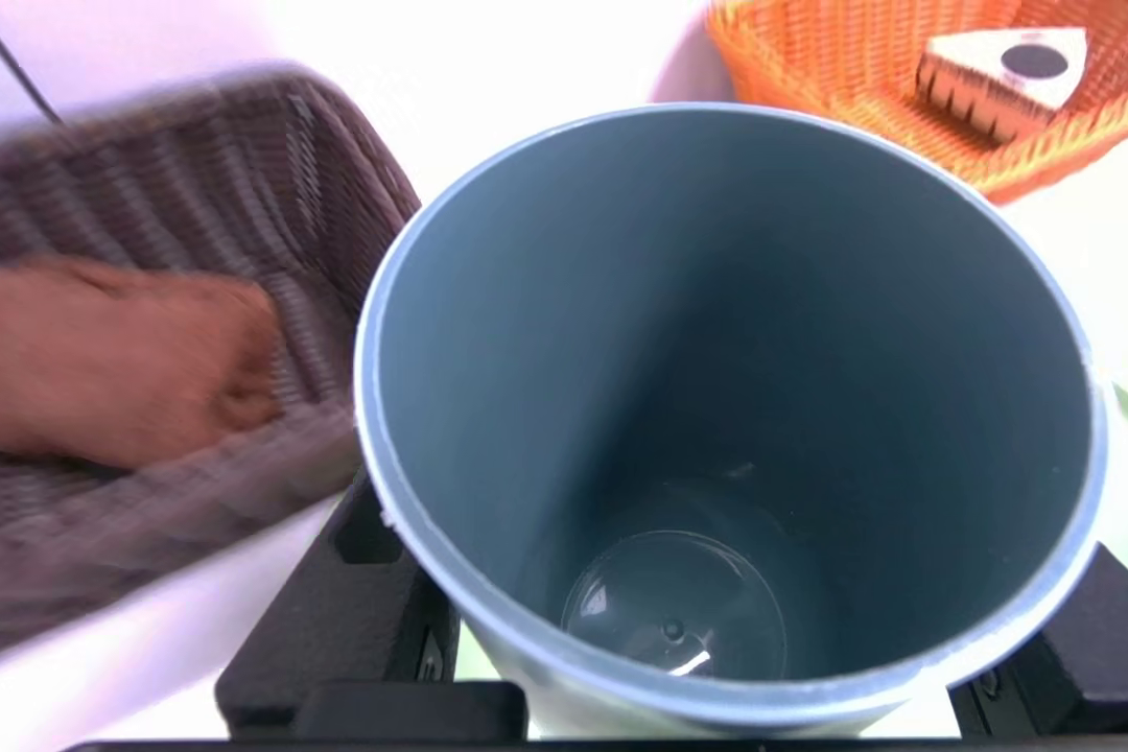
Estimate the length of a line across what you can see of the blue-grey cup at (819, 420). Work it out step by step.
Real size ≈ 7.4 cm
Edges: (358, 423), (1105, 419)
Apparent size = √((1105 − 358)² + (423 − 419)²) = 747 px
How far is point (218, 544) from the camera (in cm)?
27.1
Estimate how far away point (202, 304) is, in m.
0.272
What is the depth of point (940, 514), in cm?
9.9
